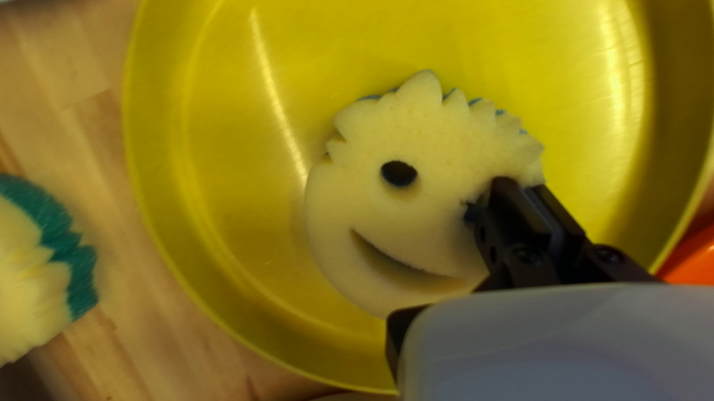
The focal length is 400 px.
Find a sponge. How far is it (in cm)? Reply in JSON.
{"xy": [413, 215], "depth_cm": 16.4}
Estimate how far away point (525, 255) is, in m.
0.113
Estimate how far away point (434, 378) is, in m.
0.066
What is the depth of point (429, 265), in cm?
17.1
